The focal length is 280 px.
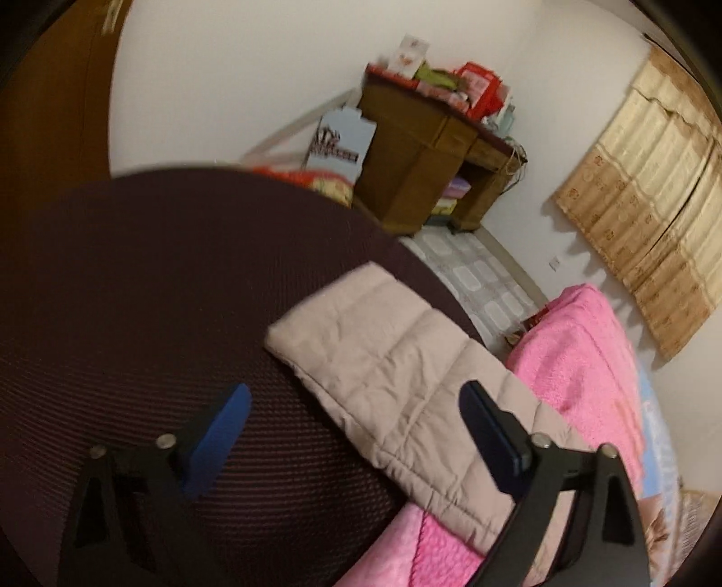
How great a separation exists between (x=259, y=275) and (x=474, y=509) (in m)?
0.199

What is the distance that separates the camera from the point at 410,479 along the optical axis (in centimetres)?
11.0

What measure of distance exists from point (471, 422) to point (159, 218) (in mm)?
249

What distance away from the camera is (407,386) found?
14.5 centimetres

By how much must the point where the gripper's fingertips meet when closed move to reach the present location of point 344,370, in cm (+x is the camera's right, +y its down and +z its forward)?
(-0.4, 0.0, 1.3)

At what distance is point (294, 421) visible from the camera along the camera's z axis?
13.0cm

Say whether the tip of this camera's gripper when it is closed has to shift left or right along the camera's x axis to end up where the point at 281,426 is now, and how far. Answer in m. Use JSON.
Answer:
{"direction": "left", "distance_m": 0.036}

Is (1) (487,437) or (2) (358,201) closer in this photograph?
(1) (487,437)

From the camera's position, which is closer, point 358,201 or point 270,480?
point 270,480

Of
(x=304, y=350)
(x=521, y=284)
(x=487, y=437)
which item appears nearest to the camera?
(x=487, y=437)

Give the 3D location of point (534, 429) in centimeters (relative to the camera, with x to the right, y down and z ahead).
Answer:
(12.7, 8.7, 14.6)

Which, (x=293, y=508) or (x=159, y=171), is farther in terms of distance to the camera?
(x=159, y=171)

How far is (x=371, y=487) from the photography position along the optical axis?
11.8cm

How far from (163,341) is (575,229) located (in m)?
1.913

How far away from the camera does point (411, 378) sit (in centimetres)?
14.9

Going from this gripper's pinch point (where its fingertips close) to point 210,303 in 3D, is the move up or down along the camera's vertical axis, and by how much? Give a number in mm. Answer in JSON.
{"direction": "up", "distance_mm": 36}

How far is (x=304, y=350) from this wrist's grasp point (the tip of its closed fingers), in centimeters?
3.2

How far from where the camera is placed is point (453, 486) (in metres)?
0.110

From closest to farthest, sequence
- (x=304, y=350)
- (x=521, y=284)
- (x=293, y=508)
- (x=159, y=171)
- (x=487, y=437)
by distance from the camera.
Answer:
(x=487, y=437) → (x=293, y=508) → (x=304, y=350) → (x=159, y=171) → (x=521, y=284)

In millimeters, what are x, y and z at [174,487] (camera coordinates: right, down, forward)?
(-40, 41, 42)

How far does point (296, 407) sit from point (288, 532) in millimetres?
67

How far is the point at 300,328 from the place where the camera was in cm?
15.3

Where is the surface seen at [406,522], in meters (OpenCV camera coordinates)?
(0.025, 0.102, 0.097)

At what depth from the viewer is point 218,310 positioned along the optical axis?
154mm

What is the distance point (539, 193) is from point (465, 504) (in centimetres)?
184.1

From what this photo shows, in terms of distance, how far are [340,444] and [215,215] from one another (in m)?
0.200

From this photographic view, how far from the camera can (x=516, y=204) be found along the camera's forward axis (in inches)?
57.91
